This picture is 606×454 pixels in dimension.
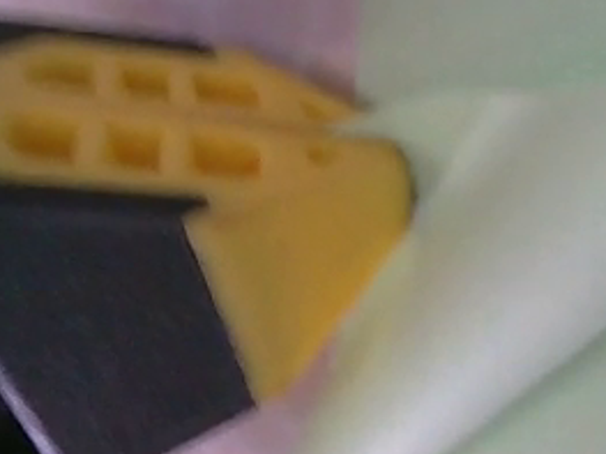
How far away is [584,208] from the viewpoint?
0.11m

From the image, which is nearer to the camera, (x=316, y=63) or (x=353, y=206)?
(x=353, y=206)

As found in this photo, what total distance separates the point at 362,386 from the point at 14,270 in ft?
0.19

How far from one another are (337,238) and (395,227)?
0.01m

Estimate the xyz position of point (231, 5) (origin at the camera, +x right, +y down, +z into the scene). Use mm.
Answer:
(-13, -42, 175)

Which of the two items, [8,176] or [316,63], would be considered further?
[316,63]

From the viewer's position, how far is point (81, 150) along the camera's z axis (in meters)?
0.12

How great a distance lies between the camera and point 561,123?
11.9 centimetres

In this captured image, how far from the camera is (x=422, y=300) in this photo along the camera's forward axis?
0.14 meters

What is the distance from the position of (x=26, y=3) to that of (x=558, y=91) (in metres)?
0.15

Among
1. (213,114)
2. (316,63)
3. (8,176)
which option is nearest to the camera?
(8,176)

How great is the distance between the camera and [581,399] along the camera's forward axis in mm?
128

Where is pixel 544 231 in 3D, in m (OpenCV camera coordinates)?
(0.032, 0.001, 0.117)

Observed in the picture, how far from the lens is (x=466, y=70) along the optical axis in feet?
0.44

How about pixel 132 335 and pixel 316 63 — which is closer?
pixel 132 335

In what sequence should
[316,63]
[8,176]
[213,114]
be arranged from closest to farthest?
[8,176], [213,114], [316,63]

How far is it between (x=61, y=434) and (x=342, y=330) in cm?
5.0

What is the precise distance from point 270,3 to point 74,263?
0.232 ft

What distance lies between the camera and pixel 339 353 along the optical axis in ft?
0.53

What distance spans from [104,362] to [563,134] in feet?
0.23

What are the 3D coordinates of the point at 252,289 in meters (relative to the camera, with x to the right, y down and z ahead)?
(-0.006, 0.008, 0.122)

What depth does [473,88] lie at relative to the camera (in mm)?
135

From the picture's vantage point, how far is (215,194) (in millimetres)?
120
